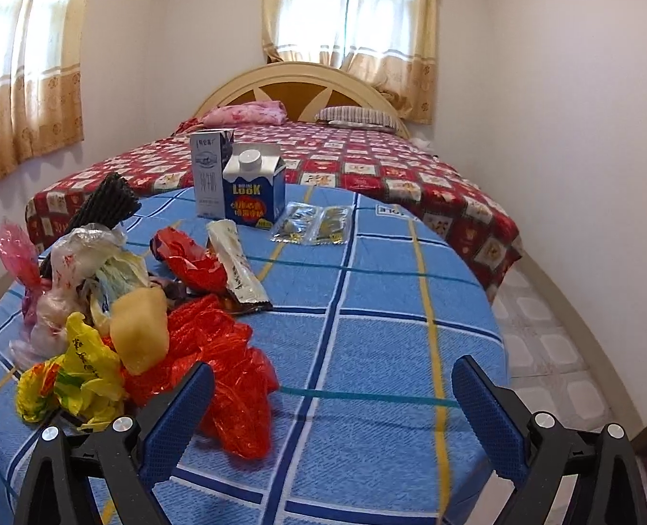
Question: What's the depth of the spot at (x=399, y=27) in this frame? Roughly is fine. Reply in plain English.
Answer: From the viewpoint of this photo, the spot at (x=399, y=27) is 191 cm away.

Question: Range to the spot at (x=169, y=77)? Roughly is fine. Reply in plain English.
Answer: The camera's distance to the spot at (x=169, y=77) comes out to 220 cm.

Question: Which is nearest the camera out of the spot at (x=554, y=156) and the spot at (x=453, y=101)? Reply in plain English.
Answer: Measured from the camera, the closer of the spot at (x=554, y=156) and the spot at (x=453, y=101) is the spot at (x=554, y=156).

Question: Please report the distance between the lens and the spot at (x=234, y=276). Roughly is fine. Reply in plain English.
Answer: Looking through the camera, the spot at (x=234, y=276) is about 26 cm away.

Question: the spot at (x=406, y=293) further from lens than the spot at (x=297, y=126)
Reply YES or NO.
Answer: NO.

